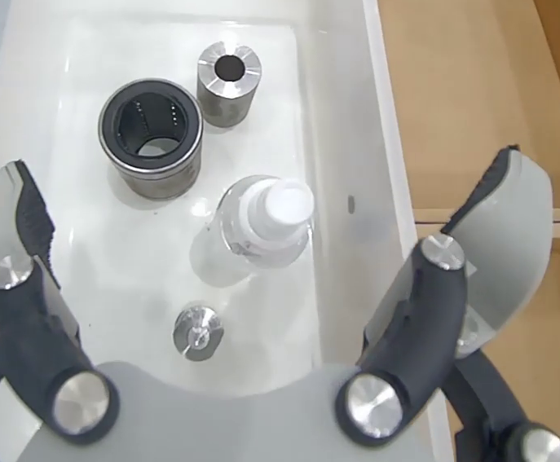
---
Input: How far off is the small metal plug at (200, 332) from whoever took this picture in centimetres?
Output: 19.7
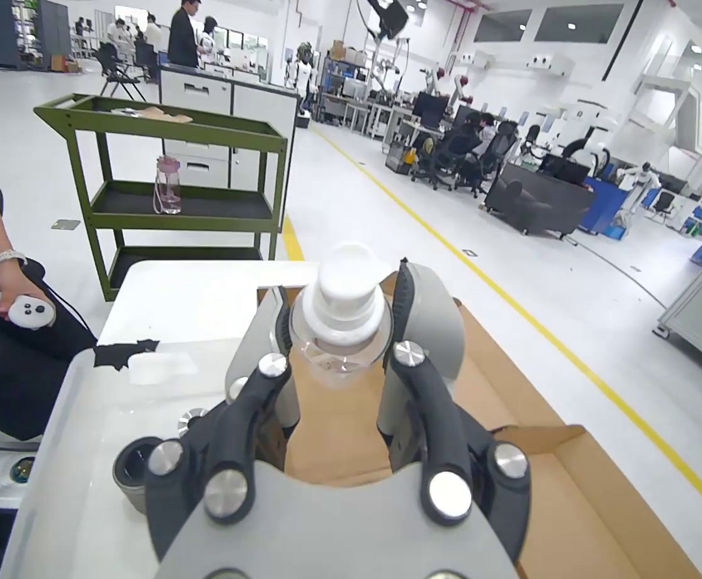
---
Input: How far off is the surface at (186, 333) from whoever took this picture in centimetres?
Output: 48.6
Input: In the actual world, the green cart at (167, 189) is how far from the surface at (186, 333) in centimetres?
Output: 87.0
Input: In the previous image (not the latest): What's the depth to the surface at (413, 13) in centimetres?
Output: 29.4
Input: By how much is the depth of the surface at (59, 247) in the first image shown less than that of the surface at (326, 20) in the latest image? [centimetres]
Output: 469.2
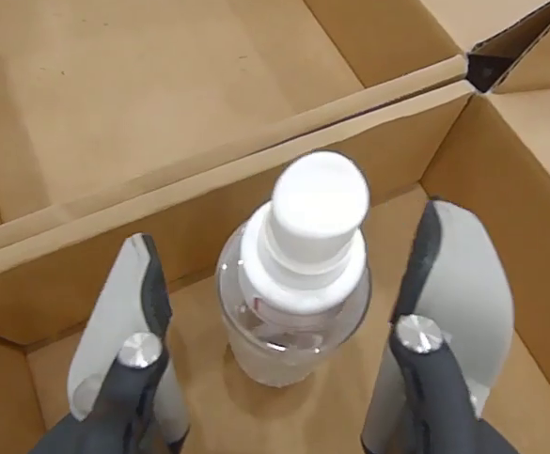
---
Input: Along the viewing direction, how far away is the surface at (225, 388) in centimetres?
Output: 18.8
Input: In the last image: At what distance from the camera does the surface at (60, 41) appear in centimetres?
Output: 26.1
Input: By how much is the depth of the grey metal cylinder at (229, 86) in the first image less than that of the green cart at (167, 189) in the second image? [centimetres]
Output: 89.5
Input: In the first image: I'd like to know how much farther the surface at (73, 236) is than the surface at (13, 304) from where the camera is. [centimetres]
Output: 15.3
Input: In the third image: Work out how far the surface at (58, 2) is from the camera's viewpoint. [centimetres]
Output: 27.4
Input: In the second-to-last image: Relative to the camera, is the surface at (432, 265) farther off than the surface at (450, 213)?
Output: No.
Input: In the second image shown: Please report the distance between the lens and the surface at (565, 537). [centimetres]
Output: 30.3
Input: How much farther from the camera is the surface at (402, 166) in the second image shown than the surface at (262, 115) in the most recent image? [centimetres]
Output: 374.3
